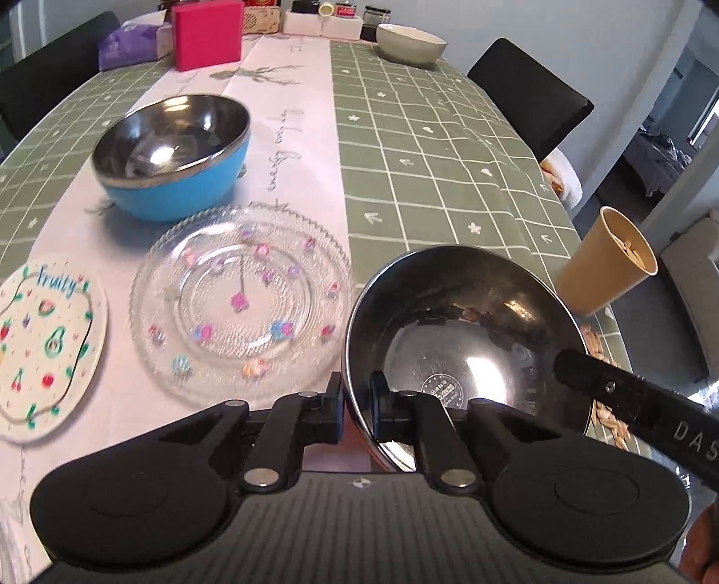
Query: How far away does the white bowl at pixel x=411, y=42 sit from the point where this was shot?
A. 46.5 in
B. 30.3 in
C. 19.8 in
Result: C.
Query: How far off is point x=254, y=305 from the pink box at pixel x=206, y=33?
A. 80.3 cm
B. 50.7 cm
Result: B.
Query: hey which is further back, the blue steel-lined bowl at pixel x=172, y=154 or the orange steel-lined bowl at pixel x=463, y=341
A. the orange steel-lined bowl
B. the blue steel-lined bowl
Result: B.
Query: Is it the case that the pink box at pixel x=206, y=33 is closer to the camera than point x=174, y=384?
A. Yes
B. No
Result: B.
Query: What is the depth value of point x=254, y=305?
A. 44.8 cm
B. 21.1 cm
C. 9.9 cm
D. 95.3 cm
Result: B.
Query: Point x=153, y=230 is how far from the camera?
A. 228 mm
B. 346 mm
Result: A.
